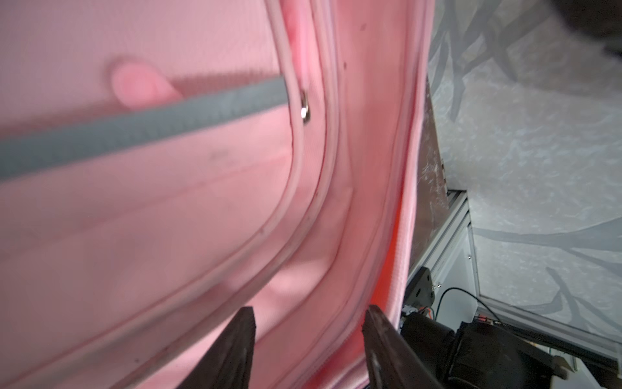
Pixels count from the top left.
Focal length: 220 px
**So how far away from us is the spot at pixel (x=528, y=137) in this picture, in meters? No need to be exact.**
0.37

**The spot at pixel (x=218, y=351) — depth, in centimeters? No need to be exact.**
7

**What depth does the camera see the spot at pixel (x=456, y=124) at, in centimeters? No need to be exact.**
43

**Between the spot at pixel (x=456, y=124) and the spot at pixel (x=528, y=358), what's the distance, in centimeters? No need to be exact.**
36

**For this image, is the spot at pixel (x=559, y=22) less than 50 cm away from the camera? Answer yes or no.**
Yes.

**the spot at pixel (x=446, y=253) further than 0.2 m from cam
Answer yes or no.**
Yes.

